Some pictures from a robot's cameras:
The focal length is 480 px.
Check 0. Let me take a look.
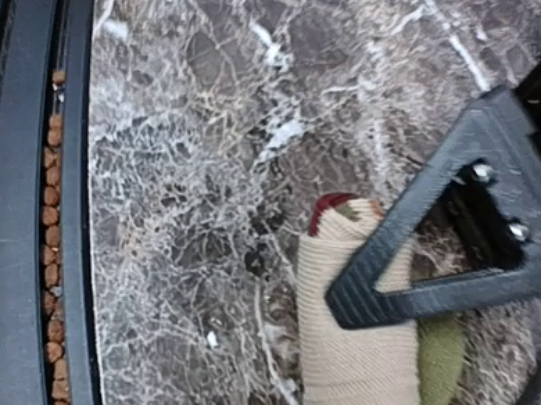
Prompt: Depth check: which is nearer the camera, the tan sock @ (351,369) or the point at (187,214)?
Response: the tan sock @ (351,369)

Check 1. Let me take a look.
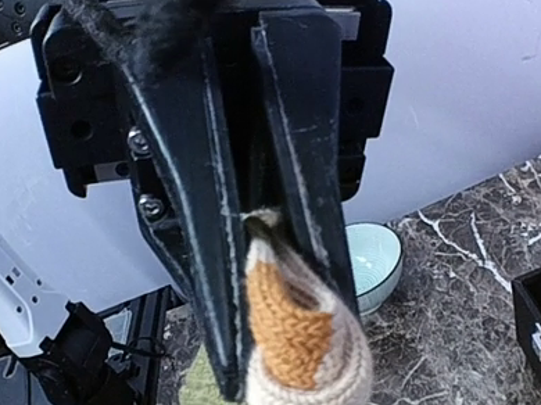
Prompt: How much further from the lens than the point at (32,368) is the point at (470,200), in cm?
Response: around 15.0 cm

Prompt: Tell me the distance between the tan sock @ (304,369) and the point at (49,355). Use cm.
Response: around 39.5 cm

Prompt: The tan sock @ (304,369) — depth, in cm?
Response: around 6.7 cm

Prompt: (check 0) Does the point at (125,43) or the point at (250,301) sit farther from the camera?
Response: the point at (125,43)

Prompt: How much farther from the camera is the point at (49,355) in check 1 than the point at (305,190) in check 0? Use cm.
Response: 19.3 cm

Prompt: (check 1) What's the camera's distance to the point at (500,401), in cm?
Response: around 32.5 cm

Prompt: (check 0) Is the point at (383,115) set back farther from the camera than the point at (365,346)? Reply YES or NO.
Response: YES

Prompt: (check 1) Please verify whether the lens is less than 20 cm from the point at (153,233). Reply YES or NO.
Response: YES

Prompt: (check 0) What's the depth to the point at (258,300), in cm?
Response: around 17.1 cm

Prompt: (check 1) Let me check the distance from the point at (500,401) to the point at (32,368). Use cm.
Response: around 41.5 cm

